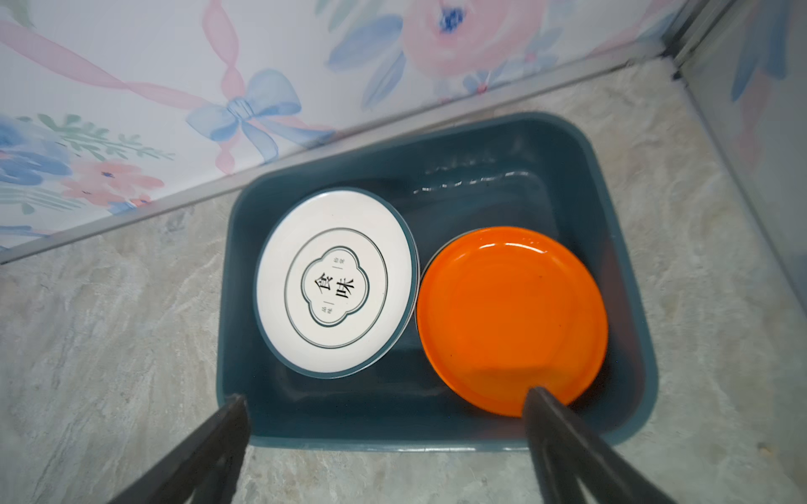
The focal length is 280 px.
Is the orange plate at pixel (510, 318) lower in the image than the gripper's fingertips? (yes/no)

No

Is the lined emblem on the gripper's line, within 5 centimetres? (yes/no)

No

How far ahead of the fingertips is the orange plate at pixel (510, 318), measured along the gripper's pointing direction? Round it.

14 centimetres

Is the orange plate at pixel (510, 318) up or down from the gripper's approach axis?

Down

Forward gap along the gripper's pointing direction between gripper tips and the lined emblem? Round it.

19 centimetres

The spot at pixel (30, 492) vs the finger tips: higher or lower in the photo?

Lower

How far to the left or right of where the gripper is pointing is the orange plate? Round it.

Right by 11 centimetres

